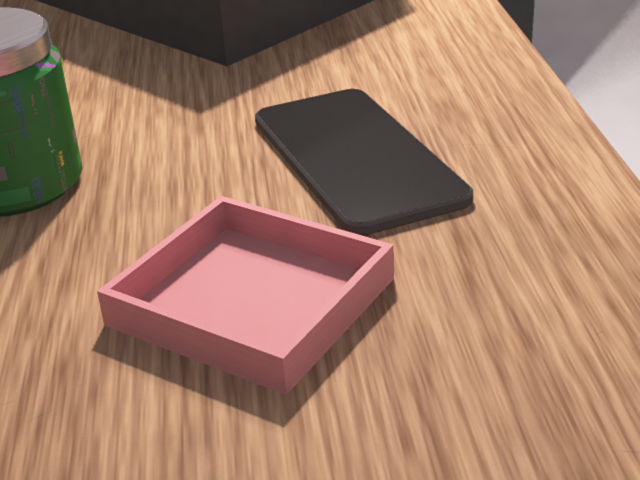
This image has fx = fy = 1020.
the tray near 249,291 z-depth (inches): 19.6
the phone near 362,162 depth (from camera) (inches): 23.3
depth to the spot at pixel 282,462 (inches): 15.9
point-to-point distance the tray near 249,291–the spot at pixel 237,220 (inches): 2.2
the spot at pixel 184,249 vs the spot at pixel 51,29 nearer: spot at pixel 184,249
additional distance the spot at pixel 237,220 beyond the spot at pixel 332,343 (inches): 3.0
